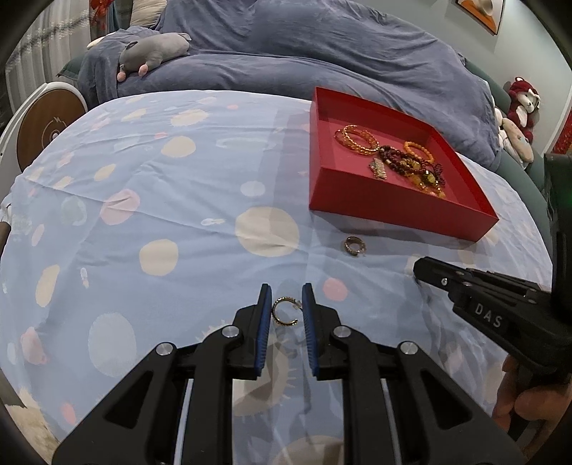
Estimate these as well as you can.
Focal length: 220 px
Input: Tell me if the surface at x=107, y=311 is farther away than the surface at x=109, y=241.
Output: no
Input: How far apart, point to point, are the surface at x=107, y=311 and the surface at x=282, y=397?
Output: 13.8 cm or so.
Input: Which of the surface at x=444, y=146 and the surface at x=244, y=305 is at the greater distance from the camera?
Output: The surface at x=444, y=146 is more distant.
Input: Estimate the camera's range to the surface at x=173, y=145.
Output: Around 23.8 cm.
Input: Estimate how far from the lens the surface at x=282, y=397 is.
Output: 10.7 cm from the camera.
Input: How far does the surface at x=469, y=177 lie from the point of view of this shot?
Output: Depth: 23.1 cm.
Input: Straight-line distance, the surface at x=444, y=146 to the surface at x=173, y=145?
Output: About 42.4 cm, straight-line.
